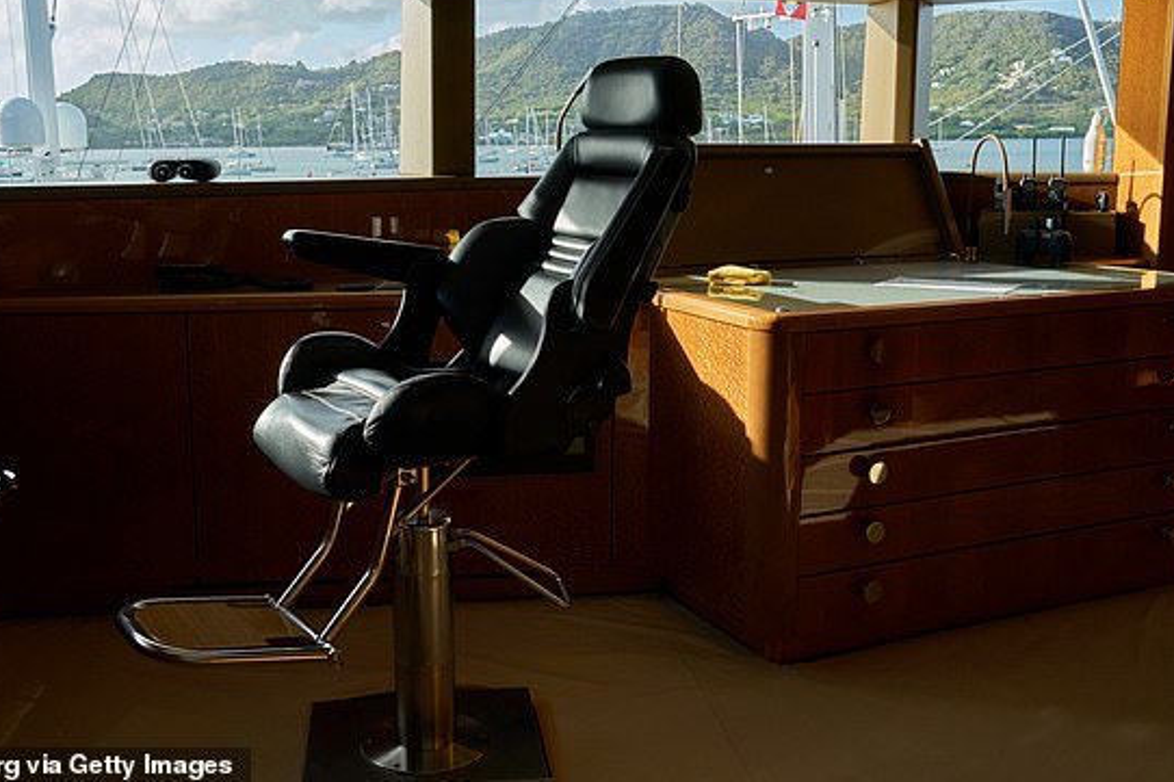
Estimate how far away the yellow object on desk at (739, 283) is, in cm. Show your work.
Edge pixels: (705, 279), (772, 283)
Actual span: about 17.5 cm
Span in the image = sqrt((772 - 705)^2 + (283 - 279)^2) = 67 px
Focal length: about 1170 px
Depth = focal length * actual span / span in the image = 1170 * 17.5 / 67 = 305.6 cm
